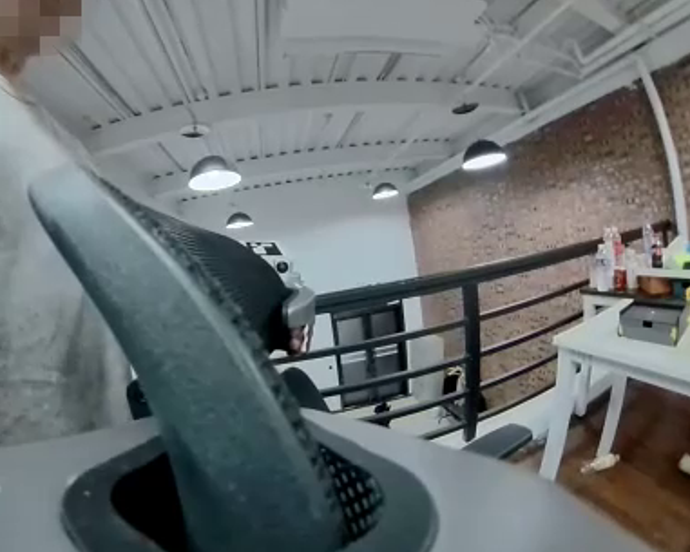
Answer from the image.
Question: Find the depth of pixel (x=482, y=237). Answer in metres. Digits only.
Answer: 5.08

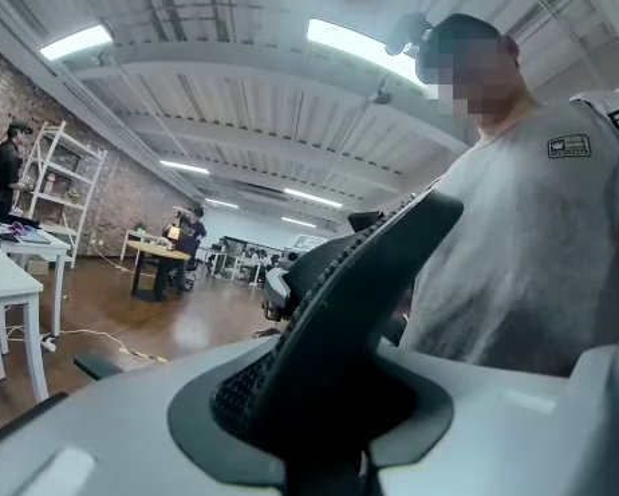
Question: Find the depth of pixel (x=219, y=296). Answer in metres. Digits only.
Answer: 3.69

